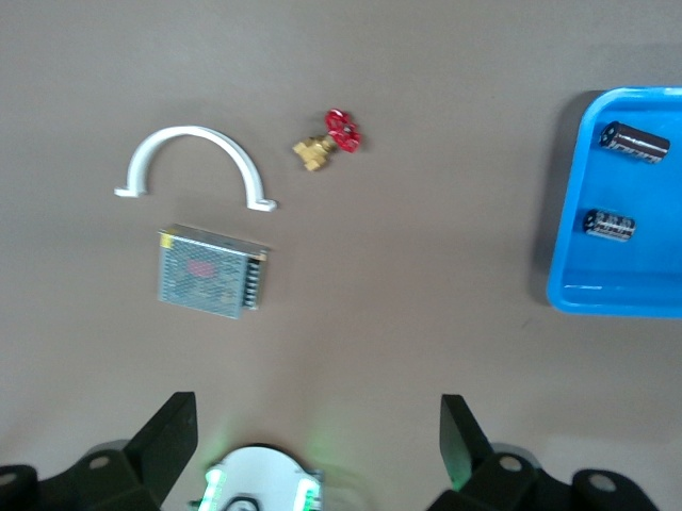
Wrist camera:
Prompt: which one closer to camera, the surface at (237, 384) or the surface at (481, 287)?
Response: the surface at (481, 287)

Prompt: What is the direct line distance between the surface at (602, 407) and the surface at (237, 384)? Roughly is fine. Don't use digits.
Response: fifty-five centimetres

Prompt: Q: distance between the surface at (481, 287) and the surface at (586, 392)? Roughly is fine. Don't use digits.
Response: twenty-three centimetres

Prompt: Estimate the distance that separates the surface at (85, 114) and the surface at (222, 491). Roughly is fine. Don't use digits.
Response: fifty-seven centimetres

